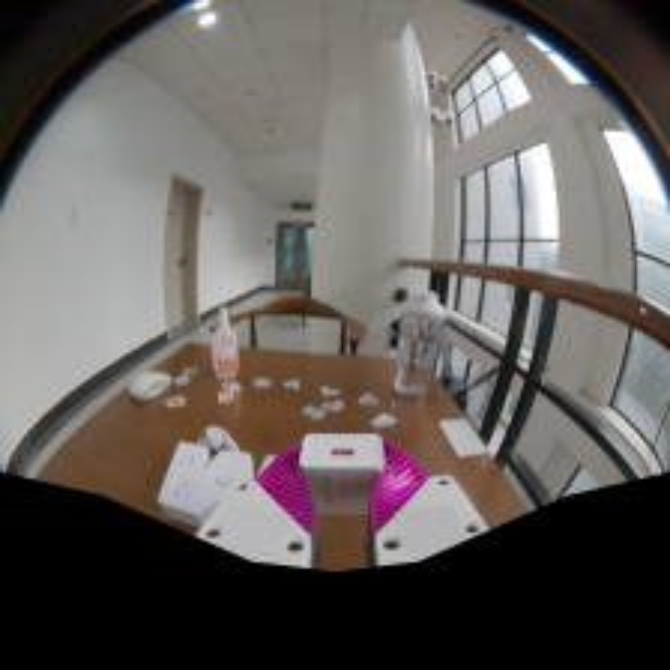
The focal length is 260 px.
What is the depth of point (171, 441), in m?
0.31
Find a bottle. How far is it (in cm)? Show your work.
Position in the image: (423, 321)
Edge pixels: (399, 338), (437, 347)
Size in pixels = sqrt((437 - 399)**2 + (347 - 338)**2) = 39 px
Real size ~ 7.3 cm
Distance from the camera = focal length * real size / size in pixels = 260 * 7.3 / 39 = 48.7 cm
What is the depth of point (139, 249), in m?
2.02
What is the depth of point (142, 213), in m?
1.94
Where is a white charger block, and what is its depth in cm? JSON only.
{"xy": [339, 471], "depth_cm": 10.8}
